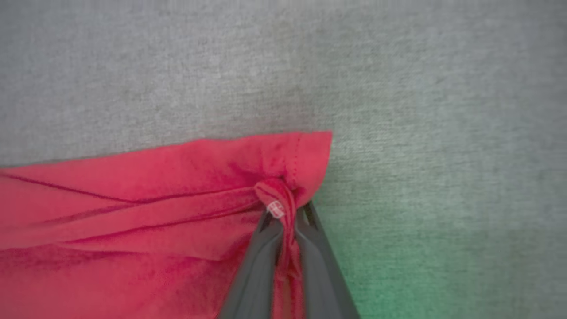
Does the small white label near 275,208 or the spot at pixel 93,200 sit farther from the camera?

the spot at pixel 93,200

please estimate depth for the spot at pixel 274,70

about 10 cm

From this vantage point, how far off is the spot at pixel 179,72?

about 10 cm

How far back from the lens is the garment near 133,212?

about 10 cm

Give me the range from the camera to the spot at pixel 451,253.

about 9 cm

